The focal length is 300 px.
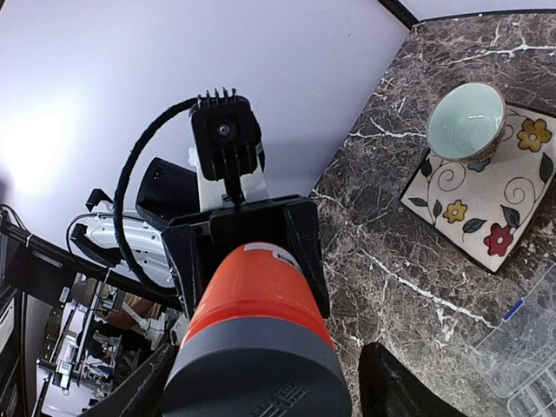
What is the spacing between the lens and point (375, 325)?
38.7 cm

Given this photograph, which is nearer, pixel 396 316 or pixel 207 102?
pixel 207 102

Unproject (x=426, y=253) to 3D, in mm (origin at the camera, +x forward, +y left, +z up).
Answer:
(366, -215, -60)

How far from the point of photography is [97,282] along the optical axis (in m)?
0.880

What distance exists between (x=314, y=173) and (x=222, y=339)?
0.708m

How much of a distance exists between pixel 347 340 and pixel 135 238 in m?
0.344

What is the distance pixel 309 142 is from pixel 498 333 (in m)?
0.587

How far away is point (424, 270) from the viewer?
35.7cm

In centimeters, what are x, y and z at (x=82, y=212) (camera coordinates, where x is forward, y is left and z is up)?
(66.0, 48.1, -0.8)

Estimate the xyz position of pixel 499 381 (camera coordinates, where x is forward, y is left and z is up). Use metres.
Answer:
(0.203, -0.233, -0.175)

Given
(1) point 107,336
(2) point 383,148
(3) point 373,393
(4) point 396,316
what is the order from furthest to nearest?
(1) point 107,336
(2) point 383,148
(4) point 396,316
(3) point 373,393

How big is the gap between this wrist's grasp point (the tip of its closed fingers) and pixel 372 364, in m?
0.034

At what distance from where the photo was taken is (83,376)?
2.455 metres

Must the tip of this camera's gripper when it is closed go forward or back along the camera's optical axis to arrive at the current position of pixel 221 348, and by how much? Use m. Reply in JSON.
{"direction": "back", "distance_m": 0.031}

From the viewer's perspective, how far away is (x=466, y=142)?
325mm

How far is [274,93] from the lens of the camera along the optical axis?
65.8cm

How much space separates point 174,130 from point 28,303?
5173 millimetres

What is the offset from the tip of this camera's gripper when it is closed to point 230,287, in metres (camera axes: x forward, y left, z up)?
(0.007, 0.014, 0.025)

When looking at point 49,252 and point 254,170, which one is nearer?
point 254,170

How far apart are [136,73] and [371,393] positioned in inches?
27.34

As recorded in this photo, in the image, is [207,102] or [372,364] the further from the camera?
[207,102]

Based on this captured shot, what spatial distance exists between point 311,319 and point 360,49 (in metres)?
0.745

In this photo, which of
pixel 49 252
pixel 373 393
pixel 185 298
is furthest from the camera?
pixel 49 252

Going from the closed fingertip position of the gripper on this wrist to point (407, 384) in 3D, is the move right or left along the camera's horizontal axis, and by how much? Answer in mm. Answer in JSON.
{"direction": "right", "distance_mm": 37}

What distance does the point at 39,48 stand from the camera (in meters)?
0.478

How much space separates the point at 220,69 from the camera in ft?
2.013

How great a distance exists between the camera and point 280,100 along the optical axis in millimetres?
667
